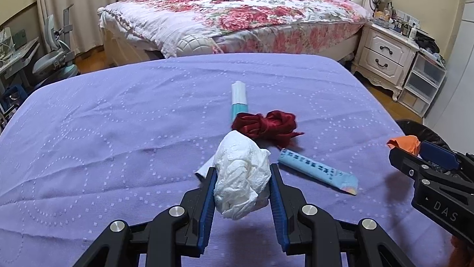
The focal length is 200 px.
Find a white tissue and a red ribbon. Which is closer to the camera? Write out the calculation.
White tissue: at (242, 163), depth ≈ 10.1 cm
Red ribbon: at (276, 128), depth ≈ 20.4 cm
Comparison: 10.1 < 20.4
Answer: white tissue
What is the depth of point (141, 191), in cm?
16.2
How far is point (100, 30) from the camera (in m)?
1.44
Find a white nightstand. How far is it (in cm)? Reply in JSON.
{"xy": [386, 54], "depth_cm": 130.3}
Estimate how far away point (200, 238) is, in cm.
6.5
